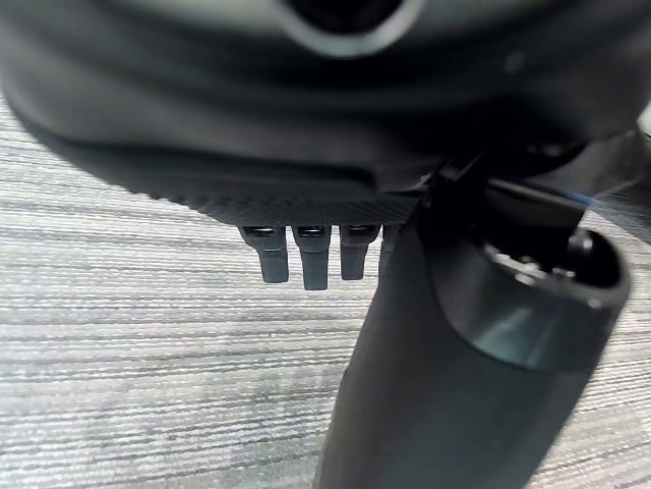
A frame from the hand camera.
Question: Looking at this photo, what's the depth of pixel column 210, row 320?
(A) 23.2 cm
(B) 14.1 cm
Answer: A

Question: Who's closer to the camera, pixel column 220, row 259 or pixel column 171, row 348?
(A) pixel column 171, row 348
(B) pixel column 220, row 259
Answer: A

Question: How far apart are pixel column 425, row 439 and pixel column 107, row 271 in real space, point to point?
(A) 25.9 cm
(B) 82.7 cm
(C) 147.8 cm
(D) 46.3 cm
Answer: A

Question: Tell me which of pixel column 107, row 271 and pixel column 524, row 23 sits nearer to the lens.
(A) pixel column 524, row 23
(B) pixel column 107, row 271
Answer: A

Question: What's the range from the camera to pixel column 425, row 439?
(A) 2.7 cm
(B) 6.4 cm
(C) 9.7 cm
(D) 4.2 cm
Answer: B

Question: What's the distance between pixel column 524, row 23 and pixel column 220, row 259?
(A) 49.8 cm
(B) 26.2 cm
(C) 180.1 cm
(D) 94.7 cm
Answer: B

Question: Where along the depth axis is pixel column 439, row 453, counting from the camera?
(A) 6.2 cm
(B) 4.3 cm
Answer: A

